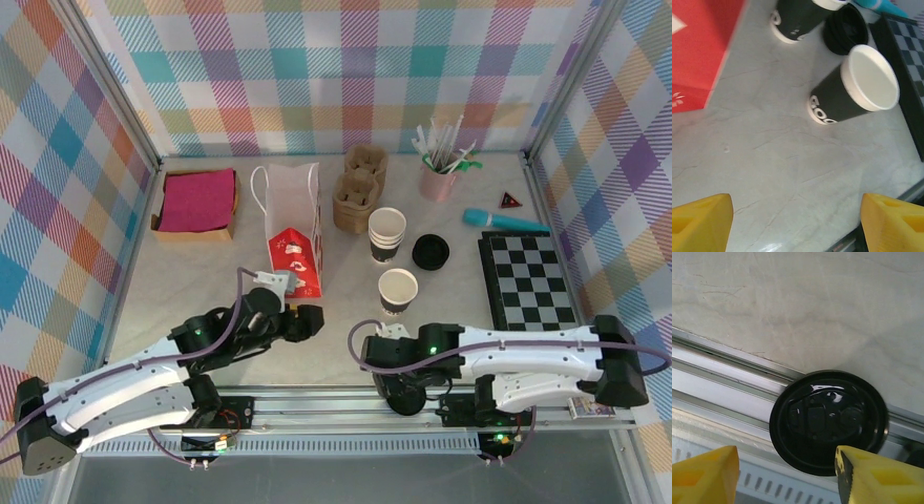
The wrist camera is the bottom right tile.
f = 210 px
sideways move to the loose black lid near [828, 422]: Right 4 centimeters
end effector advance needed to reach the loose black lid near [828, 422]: 7 centimeters
